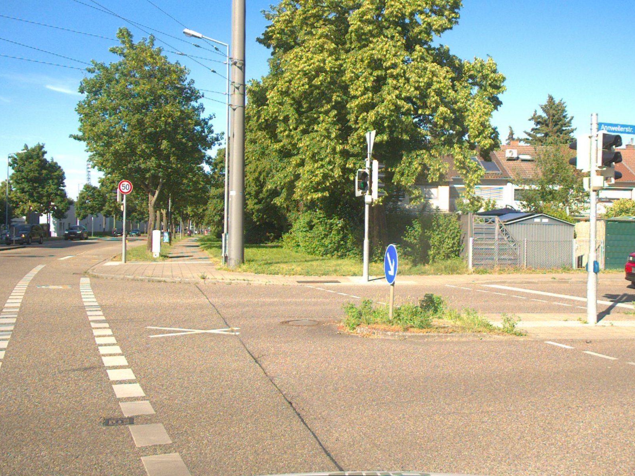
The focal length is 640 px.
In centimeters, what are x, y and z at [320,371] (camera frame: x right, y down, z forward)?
(3, 139, 700)

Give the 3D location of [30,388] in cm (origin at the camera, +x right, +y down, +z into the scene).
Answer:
(-271, 135, 619)

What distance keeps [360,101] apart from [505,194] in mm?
29694

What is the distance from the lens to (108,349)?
8.05 meters

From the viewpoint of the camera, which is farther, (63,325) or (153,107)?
(153,107)

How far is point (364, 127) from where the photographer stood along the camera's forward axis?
20.2 meters

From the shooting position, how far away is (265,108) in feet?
76.1

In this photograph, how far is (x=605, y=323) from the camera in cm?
1061

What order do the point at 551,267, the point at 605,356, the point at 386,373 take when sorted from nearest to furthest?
the point at 386,373 < the point at 605,356 < the point at 551,267

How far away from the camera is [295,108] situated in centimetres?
2252

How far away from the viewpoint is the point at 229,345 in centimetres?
864

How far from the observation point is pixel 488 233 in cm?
2146

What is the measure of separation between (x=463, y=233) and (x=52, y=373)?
17.4 meters

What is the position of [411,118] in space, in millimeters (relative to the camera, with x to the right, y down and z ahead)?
(3492, -4217, 23650)

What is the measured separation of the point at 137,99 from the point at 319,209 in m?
12.7

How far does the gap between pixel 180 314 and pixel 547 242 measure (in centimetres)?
1503

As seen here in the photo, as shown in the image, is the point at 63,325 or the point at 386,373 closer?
the point at 386,373

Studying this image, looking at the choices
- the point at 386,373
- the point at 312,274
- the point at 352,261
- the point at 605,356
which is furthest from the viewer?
the point at 352,261

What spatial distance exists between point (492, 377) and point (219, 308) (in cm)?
676

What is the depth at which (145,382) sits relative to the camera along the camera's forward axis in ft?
21.1

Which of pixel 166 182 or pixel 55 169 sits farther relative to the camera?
pixel 55 169

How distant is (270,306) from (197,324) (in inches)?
103

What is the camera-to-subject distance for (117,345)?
27.4ft
